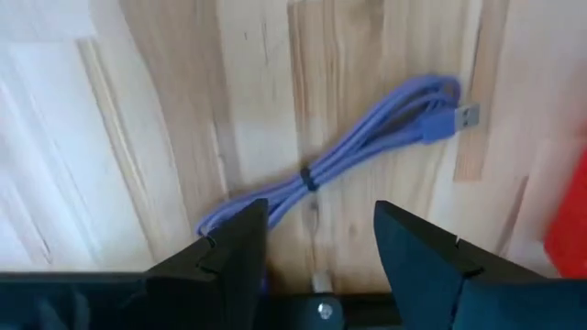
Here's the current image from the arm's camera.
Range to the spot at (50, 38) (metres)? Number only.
0.144
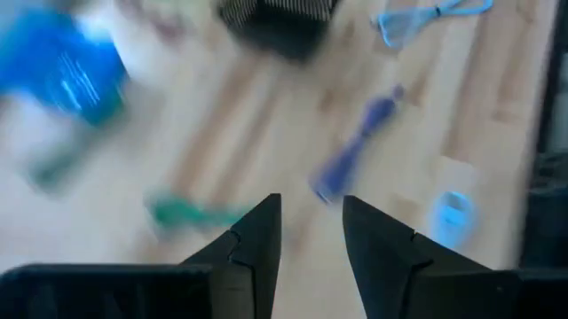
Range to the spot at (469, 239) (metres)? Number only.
0.328
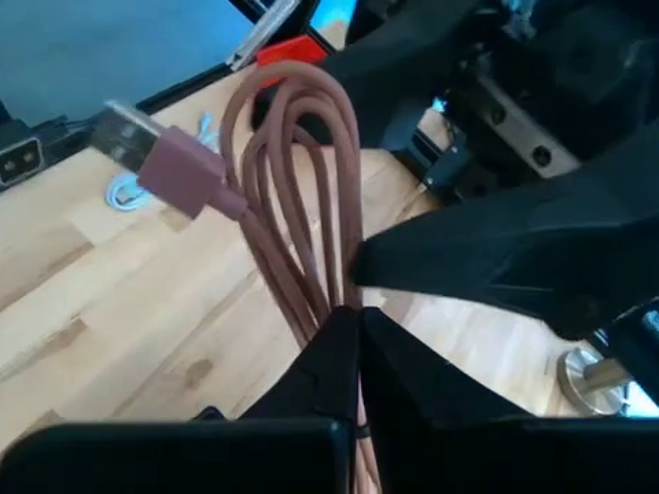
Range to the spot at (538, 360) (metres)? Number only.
0.642
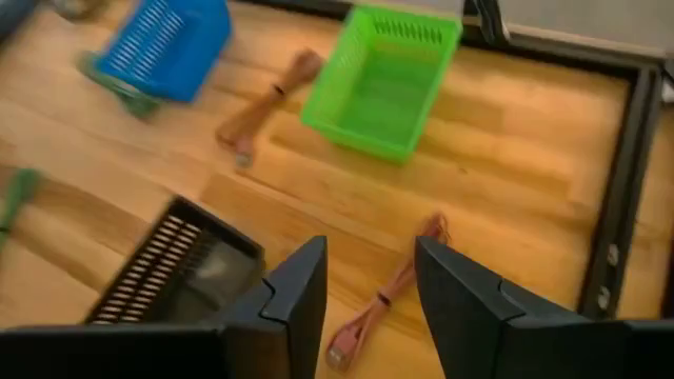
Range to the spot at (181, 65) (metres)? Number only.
0.394
